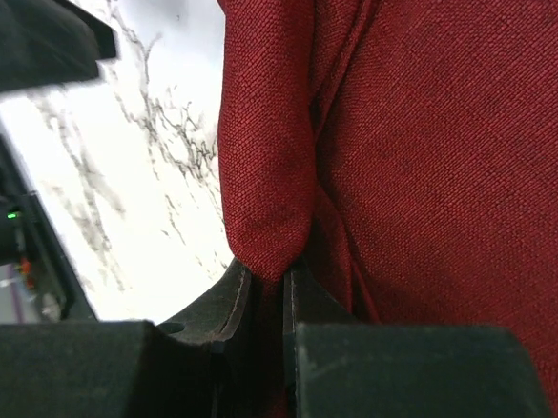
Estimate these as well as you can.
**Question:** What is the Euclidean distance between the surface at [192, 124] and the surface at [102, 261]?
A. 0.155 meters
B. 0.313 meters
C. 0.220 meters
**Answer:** A. 0.155 meters

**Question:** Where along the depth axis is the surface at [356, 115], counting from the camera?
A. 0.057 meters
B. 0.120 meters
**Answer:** B. 0.120 meters

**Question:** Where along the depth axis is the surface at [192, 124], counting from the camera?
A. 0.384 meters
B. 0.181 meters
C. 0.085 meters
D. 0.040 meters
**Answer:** B. 0.181 meters

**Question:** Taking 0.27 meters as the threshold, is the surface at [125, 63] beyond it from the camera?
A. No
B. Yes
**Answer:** A. No

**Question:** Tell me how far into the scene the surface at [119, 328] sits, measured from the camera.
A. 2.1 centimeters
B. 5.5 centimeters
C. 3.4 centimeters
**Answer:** C. 3.4 centimeters

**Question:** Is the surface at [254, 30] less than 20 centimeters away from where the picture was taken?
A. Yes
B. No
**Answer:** A. Yes

